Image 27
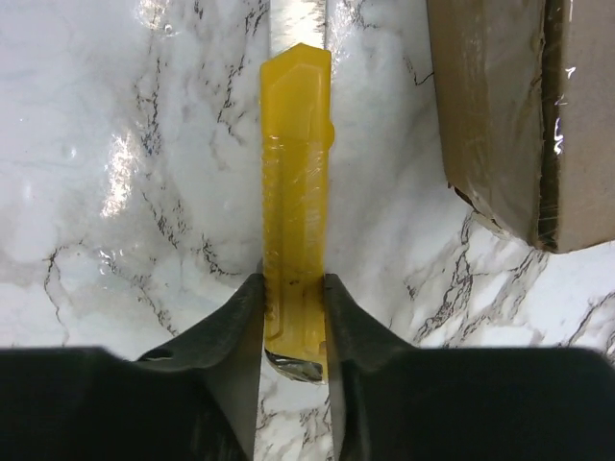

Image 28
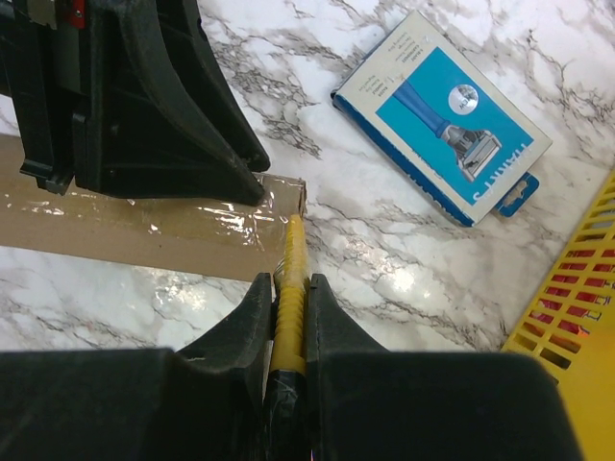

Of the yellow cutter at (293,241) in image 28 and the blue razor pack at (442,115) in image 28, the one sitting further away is the blue razor pack.
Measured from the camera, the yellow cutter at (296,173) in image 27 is 12.6cm away.
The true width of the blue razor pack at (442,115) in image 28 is 12.1cm.
